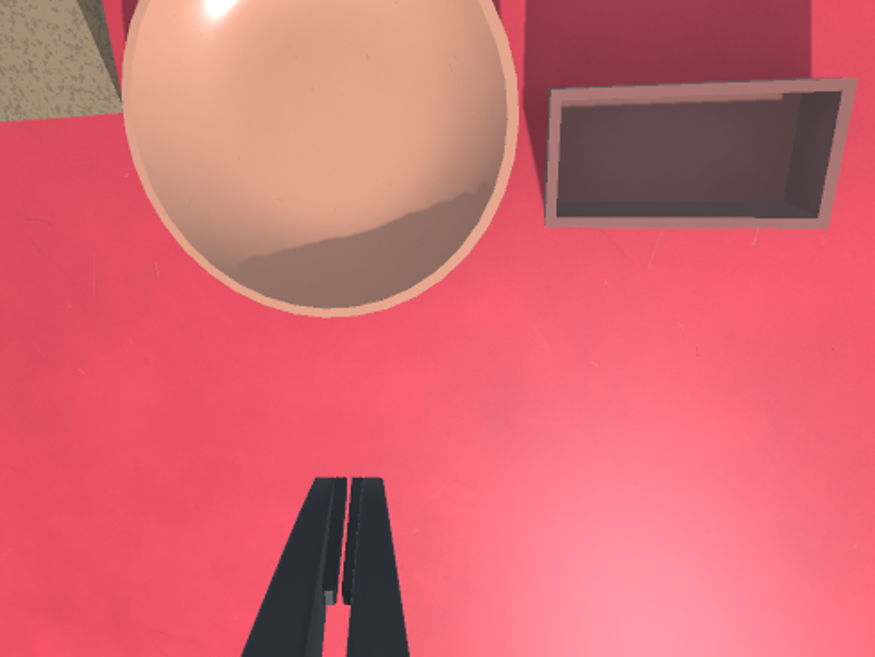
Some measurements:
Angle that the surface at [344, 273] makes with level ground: 40°
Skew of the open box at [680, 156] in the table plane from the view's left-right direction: 1°
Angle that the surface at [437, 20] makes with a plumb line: 54°
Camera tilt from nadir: 23°
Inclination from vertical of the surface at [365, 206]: 88°
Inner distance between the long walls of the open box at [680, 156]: 3.0 centimeters
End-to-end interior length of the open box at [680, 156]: 6.3 centimeters
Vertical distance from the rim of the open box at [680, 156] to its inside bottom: 2.3 centimeters
